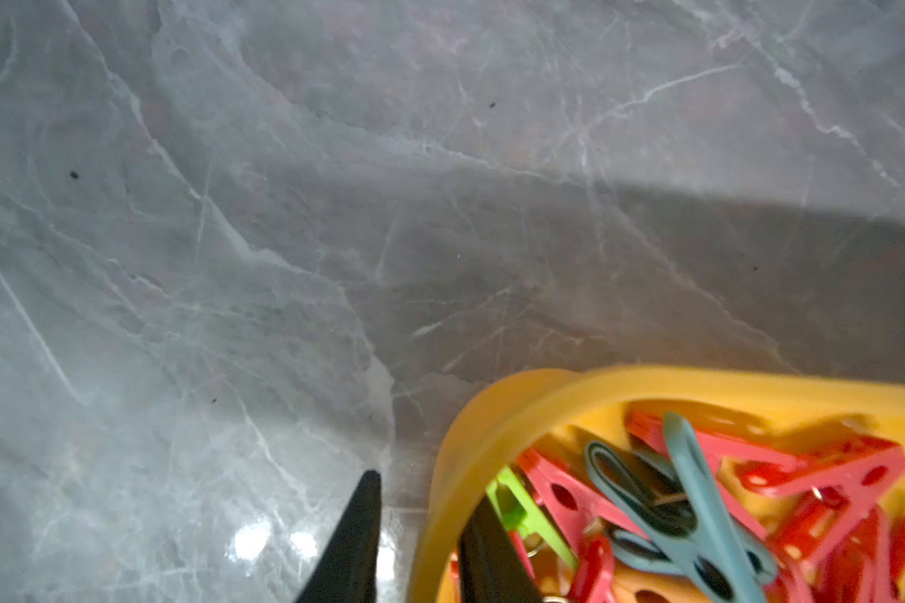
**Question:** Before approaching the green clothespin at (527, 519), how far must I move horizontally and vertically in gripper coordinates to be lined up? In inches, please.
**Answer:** right by 1.3, down by 0.9

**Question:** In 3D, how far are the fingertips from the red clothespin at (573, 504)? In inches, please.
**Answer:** 2.0

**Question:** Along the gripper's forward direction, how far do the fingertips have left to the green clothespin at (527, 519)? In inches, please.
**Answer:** 0.2

